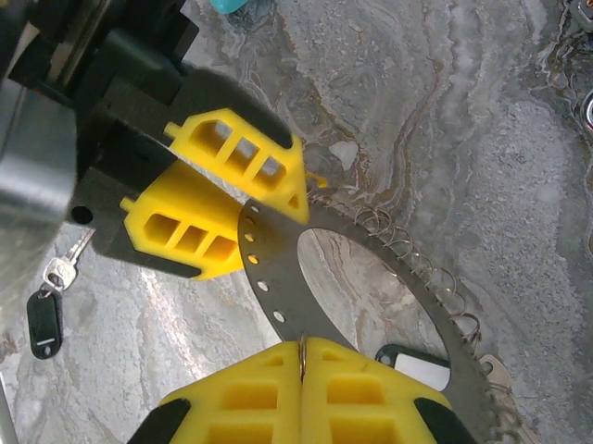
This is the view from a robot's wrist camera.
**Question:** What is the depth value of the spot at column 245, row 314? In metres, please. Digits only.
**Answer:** 0.233

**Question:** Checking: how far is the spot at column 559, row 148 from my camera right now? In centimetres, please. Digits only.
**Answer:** 22.2

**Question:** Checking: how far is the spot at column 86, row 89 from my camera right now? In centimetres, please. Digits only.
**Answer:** 9.7

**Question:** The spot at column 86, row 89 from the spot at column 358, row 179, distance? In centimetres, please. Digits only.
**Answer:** 17.5

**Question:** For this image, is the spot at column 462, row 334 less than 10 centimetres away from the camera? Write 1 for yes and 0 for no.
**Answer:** 0

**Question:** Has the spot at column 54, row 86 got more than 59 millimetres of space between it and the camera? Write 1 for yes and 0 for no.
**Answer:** 1

